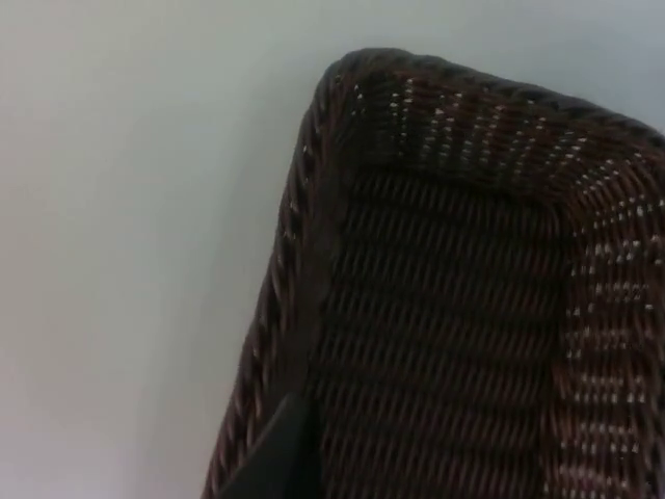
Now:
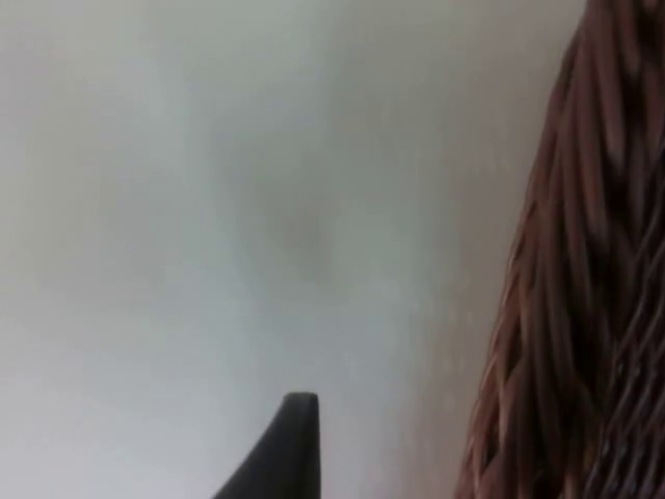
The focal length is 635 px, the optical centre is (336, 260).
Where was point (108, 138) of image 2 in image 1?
[131, 200]
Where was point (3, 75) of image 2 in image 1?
[92, 170]
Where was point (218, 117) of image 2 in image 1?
[182, 196]
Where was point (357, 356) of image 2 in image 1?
[235, 316]
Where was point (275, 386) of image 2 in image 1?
[190, 325]
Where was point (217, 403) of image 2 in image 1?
[159, 330]
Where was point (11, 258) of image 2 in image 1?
[77, 246]
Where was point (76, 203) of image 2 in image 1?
[111, 225]
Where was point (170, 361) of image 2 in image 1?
[140, 304]
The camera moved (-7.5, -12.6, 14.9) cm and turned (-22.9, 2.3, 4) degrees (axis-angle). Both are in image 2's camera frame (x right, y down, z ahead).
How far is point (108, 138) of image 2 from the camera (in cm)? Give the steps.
Same point in image 1: (131, 200)
Lens distortion: small
With the camera's turn undone = (131, 200) rotated by (22.9, -2.3, -4) degrees = (60, -66)
Parallax in y = -66 - 138 = -204 px
Pixels from centre = -66 - 260 = -326 px
Depth = (focal length × move down - pixels from centre × move ahead) / parallax = (635 × (-12.6) - (-326) × 14.9) / (-204) = (-8001 - (-4857.4)) / (-204) = -3143.6 / (-204) = 15.4 cm
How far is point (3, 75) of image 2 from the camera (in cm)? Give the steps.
Same point in image 1: (92, 170)
Lens distortion: small
With the camera's turn undone = (92, 170) rotated by (22.9, -2.3, -4) degrees = (6, -103)
Parallax in y = -103 - 75 = -178 px
Pixels from centre = -103 - 260 = -363 px
Depth = (focal length × move down - pixels from centre × move ahead) / parallax = (635 × (-12.6) - (-363) × 14.9) / (-178) = (-8001 - (-5408.7)) / (-178) = -2592.3 / (-178) = 14.6 cm
